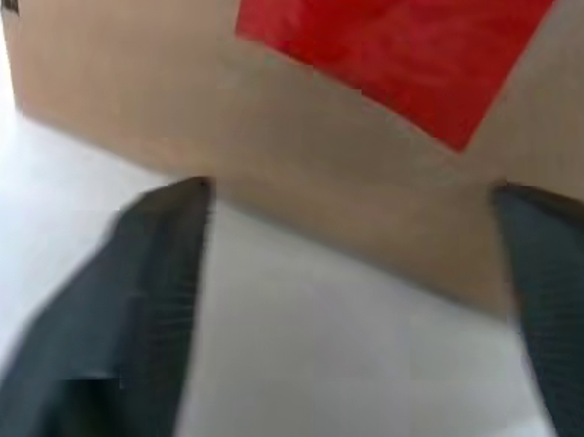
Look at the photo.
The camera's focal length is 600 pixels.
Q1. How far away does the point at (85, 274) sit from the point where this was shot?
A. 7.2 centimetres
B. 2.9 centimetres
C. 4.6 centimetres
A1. A.

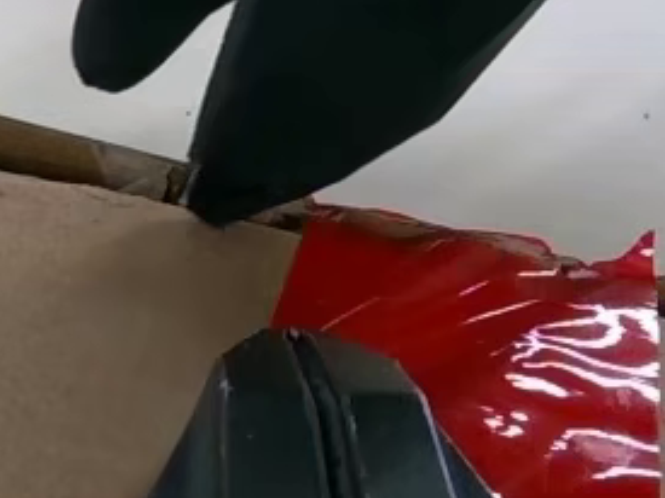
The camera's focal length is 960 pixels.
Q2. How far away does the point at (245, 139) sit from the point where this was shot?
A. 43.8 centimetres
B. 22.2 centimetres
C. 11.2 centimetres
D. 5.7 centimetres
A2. C.

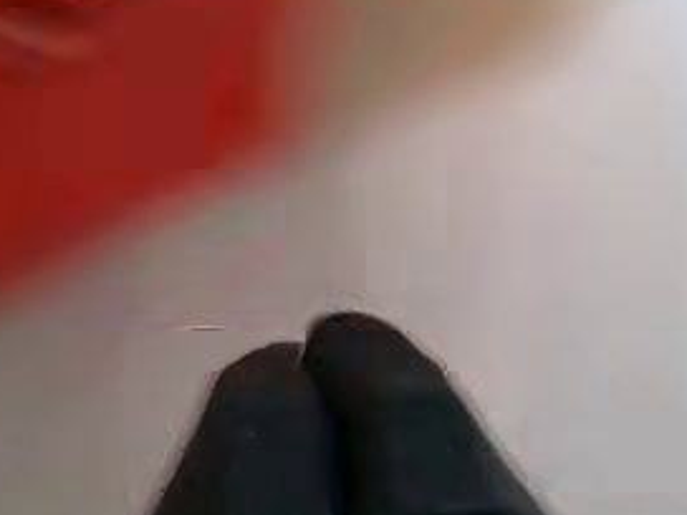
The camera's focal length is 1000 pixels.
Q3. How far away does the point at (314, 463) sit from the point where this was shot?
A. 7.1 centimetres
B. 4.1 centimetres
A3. A.

